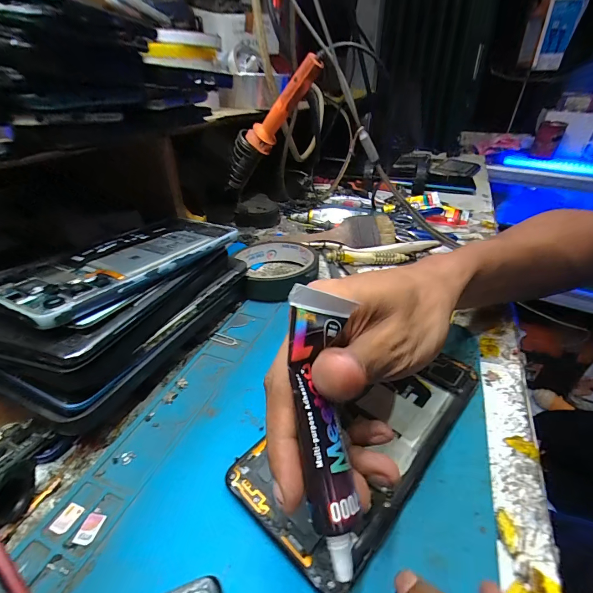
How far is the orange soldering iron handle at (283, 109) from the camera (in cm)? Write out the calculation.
Endpoints: (315, 54), (254, 148)
Physical size ≈ 12.4 cm
Size in pixels = √((315 - 254)² + (148 - 54)²) = 112 px
Focal length ≈ 330 px
Depth = focal length · physical size / size in pixels = 330 · 12.4 / 112 = 36.5 cm
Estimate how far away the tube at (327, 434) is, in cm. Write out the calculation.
Endpoints: (332, 295), (336, 580)
Physical size ≈ 10.2 cm
Size in pixels = √((336 - 332)² + (580 - 295)²) = 285 px
Depth = focal length · physical size / size in pixels = 330 · 10.2 / 285 = 11.8 cm
